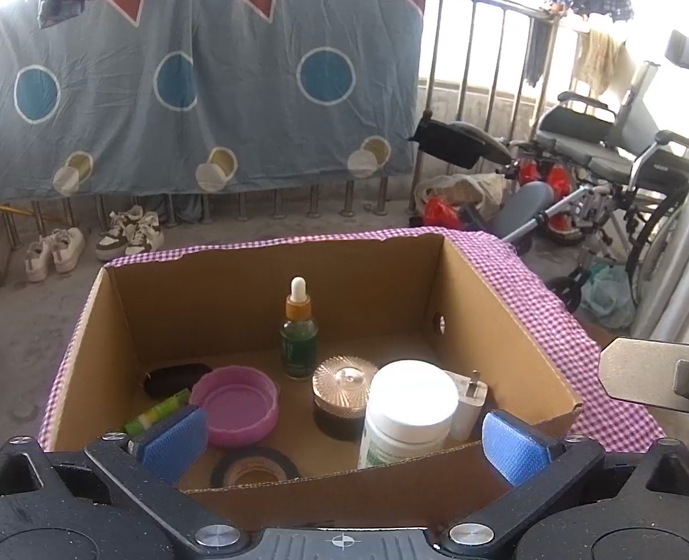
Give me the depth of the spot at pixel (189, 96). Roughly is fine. 130 cm.
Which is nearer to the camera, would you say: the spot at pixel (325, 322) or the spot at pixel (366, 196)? The spot at pixel (325, 322).
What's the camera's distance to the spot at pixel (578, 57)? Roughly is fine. 156 cm.
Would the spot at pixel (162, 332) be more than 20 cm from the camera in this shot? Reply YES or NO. YES.
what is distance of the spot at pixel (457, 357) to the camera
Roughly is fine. 37 cm.
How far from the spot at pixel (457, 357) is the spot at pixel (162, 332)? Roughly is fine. 26 cm.
